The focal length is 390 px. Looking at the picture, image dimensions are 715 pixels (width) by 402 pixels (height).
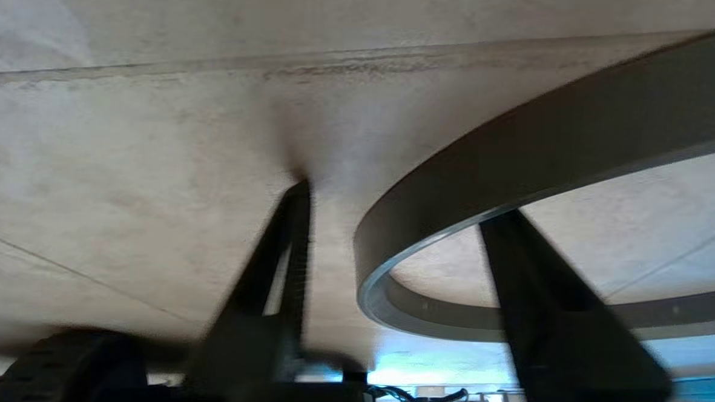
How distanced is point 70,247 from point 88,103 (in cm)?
11.1

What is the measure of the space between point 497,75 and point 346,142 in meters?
0.043

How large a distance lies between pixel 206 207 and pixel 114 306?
7.06 inches

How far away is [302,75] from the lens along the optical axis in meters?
0.091

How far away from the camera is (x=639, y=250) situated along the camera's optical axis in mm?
182

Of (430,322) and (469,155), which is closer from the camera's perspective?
(469,155)

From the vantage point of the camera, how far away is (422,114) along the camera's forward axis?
0.102 meters

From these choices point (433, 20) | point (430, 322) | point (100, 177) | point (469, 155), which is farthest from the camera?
point (430, 322)

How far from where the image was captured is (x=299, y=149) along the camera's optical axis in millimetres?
115

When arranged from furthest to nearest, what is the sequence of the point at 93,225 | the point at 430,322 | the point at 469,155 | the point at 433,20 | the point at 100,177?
the point at 430,322 > the point at 93,225 > the point at 100,177 > the point at 469,155 > the point at 433,20

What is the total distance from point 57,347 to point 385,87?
15.20 inches

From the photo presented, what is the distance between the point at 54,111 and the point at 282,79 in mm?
61

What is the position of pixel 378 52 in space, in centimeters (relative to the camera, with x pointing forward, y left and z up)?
(8.5, -0.4, 3.2)

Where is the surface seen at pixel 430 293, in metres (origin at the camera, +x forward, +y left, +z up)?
(0.232, -0.043, -0.055)

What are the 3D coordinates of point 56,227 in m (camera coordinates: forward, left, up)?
(0.161, 0.123, -0.011)

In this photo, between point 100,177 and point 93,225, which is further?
point 93,225

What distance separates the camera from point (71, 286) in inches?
9.07

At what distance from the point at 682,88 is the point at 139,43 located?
0.381ft

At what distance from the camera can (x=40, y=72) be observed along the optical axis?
0.297 feet

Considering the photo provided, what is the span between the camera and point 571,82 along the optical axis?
93mm

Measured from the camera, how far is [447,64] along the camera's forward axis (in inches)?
3.46

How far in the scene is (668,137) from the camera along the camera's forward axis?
83 mm

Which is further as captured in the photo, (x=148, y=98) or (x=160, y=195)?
(x=160, y=195)
